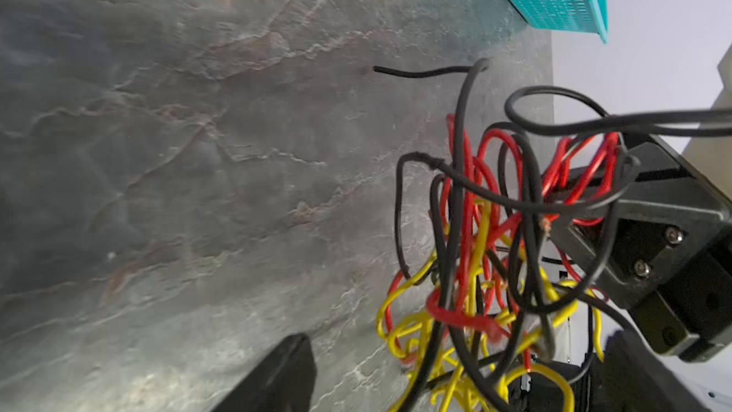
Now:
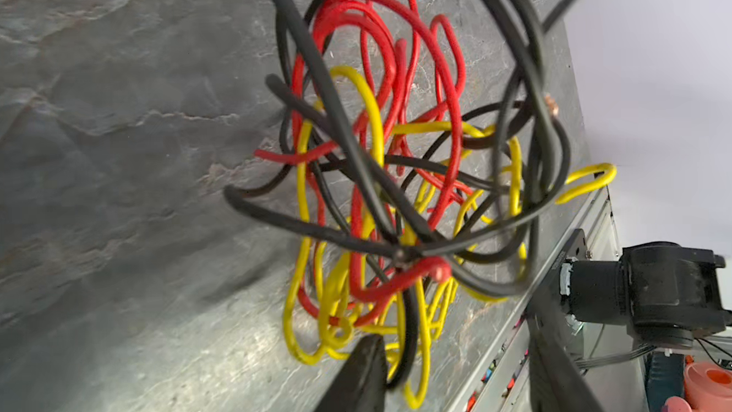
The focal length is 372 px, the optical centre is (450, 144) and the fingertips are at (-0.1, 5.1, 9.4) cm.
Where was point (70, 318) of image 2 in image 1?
[183, 311]
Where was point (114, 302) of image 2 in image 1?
[212, 306]
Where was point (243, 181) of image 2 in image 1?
[316, 220]
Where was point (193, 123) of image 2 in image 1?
[296, 164]
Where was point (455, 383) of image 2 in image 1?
out of view
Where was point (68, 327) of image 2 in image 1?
[180, 319]
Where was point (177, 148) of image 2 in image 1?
[282, 182]
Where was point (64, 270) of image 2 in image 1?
[189, 268]
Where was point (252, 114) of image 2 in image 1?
[335, 165]
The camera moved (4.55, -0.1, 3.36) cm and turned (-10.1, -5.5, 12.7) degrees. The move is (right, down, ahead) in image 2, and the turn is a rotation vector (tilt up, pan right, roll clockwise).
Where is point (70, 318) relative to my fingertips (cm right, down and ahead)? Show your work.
Same point in image 1: (183, 311)
Lens distortion: small
With the camera's turn undone = (183, 311) rotated by (10.1, 5.5, -12.7) degrees = (280, 274)
Parallax in x = 280 - 70 = 210 px
Pixels from centre = 280 - 450 = -170 px
Depth = (focal length * move right - pixels from centre * move ahead) / parallax = (372 * 4.55 - (-170) * 3.36) / 210 = (1692.6 - (-571.2)) / 210 = 2263.8 / 210 = 10.8 cm
Right of the camera ≈ -11.1 cm
Down from the camera ≈ 4.7 cm
From the fingertips = (right, down, depth) - fingertips = (-11.1, 4.7, 10.8) - (-0.1, 5.1, 9.4) = (-11.0, -0.4, 1.4) cm
Between the fingers? no
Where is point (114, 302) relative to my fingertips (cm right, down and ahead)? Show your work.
Same point in image 1: (212, 306)
Lens distortion: small
With the camera's turn undone = (212, 306) rotated by (10.1, 5.5, -12.7) degrees = (302, 266)
Parallax in x = 302 - 114 = 188 px
Pixels from centre = 302 - 450 = -148 px
Depth = (focal length * move right - pixels from centre * move ahead) / parallax = (372 * 4.55 - (-148) * 3.36) / 188 = (1692.6 - (-497.28)) / 188 = 2189.88 / 188 = 11.6 cm
Right of the camera ≈ -10.6 cm
Down from the camera ≈ 4.6 cm
From the fingertips = (right, down, depth) - fingertips = (-10.6, 4.6, 11.6) - (-0.1, 5.1, 9.4) = (-10.5, -0.5, 2.2) cm
Between the fingers? no
